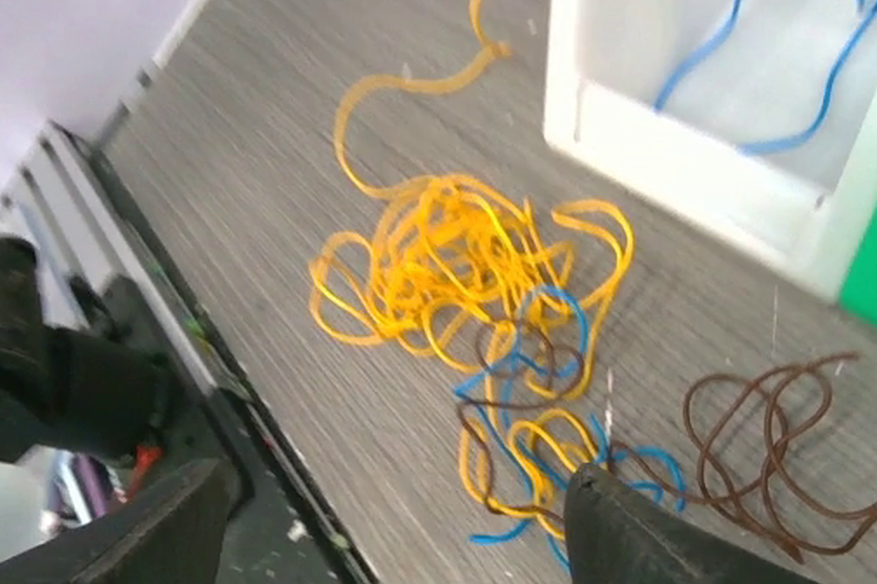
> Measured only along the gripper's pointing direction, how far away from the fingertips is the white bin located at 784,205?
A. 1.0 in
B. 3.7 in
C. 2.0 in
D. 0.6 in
B
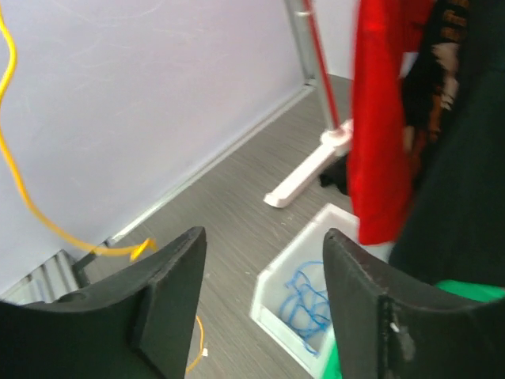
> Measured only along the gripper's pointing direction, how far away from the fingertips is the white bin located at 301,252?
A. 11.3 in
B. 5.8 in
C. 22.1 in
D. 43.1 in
B
